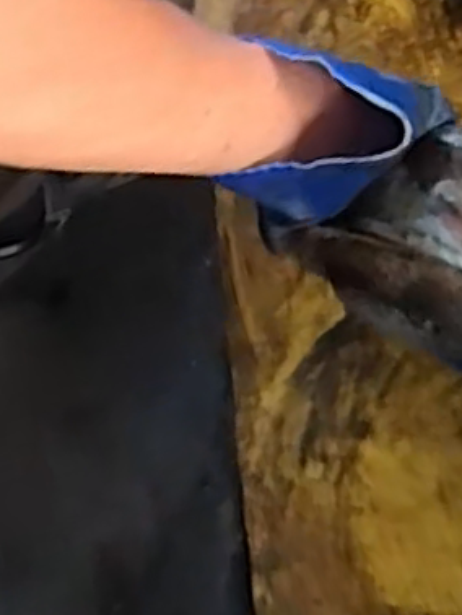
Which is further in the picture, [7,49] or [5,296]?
[5,296]

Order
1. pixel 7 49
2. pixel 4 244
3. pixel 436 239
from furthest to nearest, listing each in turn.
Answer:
pixel 4 244 > pixel 436 239 > pixel 7 49

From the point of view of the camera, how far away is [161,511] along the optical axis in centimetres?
75.7

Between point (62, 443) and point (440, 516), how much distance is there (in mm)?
296

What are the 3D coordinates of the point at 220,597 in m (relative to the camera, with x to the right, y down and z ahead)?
(-0.008, 0.212, 0.750)

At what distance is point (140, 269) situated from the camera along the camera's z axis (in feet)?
2.55

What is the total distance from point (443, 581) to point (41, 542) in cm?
30.3

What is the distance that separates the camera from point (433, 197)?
1.745 ft

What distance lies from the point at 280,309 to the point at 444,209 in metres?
0.25

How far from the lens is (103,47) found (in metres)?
0.34

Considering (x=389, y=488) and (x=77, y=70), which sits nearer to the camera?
(x=77, y=70)

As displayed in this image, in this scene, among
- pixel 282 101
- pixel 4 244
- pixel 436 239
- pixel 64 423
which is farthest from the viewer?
pixel 64 423

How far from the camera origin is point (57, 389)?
30.47 inches

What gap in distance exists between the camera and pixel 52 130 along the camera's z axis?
1.159 feet

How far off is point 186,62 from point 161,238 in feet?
1.32

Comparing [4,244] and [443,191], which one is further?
[4,244]

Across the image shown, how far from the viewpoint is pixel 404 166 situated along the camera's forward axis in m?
0.55

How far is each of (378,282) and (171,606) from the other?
1.089 ft

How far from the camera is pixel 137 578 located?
75.5 cm

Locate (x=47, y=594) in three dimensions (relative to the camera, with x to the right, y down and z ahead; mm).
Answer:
(-138, 211, 757)

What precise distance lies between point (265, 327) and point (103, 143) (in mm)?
404

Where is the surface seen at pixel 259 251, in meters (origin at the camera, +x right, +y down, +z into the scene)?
(0.023, -0.046, 0.763)

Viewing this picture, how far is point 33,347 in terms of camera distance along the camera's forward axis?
778 millimetres
